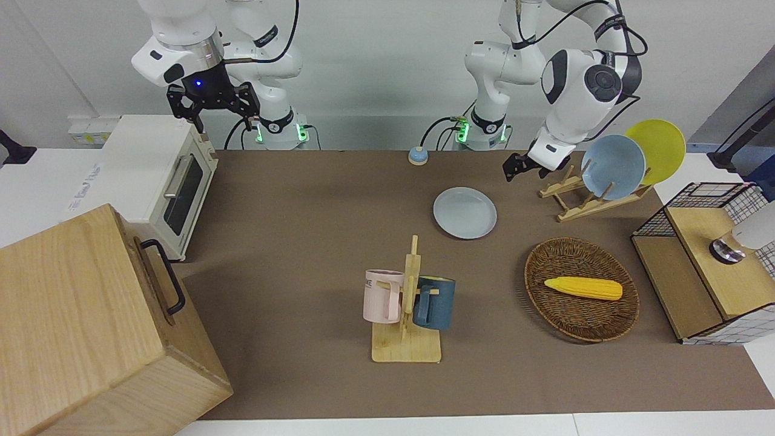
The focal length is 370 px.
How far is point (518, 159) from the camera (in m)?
0.863
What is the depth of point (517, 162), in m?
0.860
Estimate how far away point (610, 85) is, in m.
0.645
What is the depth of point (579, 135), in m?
0.736
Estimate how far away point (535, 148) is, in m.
0.765
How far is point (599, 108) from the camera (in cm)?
66.1
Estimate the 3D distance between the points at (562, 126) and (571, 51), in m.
0.142
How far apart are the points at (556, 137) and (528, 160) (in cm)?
11.6
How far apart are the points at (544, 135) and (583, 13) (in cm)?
28.8
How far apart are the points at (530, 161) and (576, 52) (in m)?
0.245
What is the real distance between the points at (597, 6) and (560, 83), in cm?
21.9
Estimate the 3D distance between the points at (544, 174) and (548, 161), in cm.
20.2
